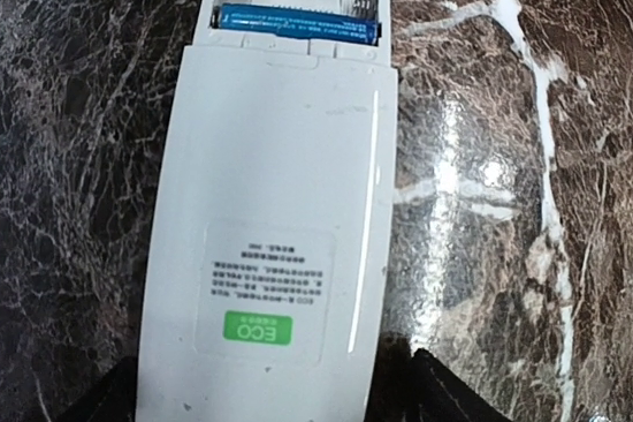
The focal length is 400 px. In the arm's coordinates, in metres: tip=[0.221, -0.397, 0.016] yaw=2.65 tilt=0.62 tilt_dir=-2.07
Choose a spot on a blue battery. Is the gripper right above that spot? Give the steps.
Blue battery: pixel (286, 22)
Going straight down, the gripper lands at: (277, 377)
Offset right in the image ≈ 0.004 m
Offset up in the image ≈ 0.090 m
Image right, in the arm's axes = (cos(yaw), sin(yaw)) = (cos(2.65), sin(2.65)) = (-0.882, 0.472)
Image up, in the arm's axes = (-sin(yaw), cos(yaw)) = (-0.472, -0.882)
Move = offset right * image right + offset up * image up = 0.004 * (-0.882, 0.472) + 0.090 * (-0.472, -0.882) = (-0.046, -0.077) m
Target = tip + move = (0.221, -0.397) + (-0.046, -0.077) = (0.175, -0.474) m
Distance to move = sqrt((-0.046)^2 + (-0.077)^2) = 0.090 m
Lined up (within 0.02 m)? 0.090 >= 0.02, so no
